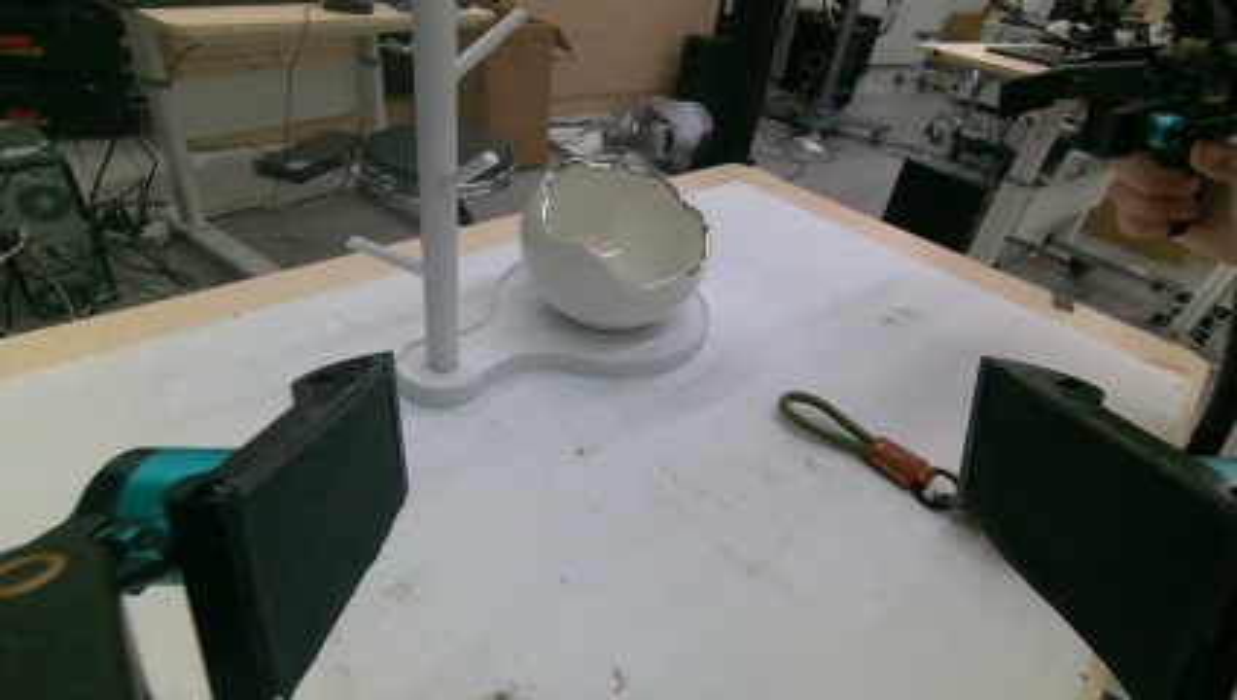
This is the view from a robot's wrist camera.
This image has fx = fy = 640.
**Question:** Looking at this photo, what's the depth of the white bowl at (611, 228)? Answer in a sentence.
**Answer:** Looking through the camera, the white bowl at (611, 228) is about 494 millimetres away.

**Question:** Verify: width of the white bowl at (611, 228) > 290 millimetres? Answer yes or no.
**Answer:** No

